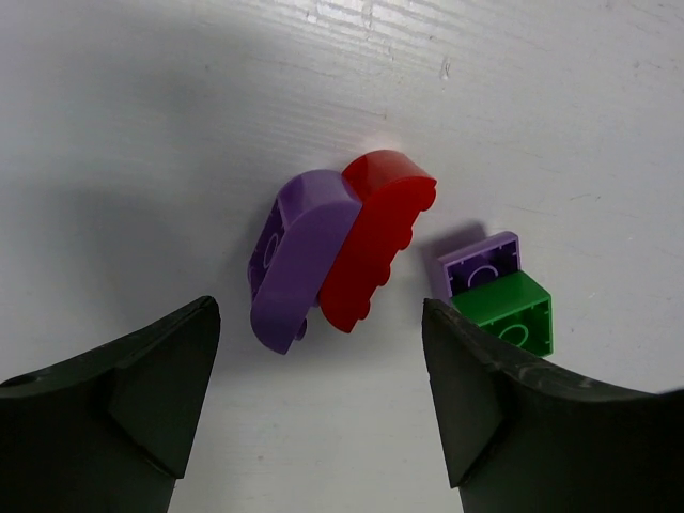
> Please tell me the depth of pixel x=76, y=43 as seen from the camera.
Roughly 4.8in
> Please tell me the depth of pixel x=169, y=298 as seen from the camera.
Roughly 6.6in
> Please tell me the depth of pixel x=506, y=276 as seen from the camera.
Roughly 6.6in
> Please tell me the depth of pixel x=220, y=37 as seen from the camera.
Roughly 5.0in
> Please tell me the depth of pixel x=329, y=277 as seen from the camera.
Roughly 5.6in
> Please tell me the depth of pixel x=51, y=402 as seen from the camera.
Roughly 2.5in
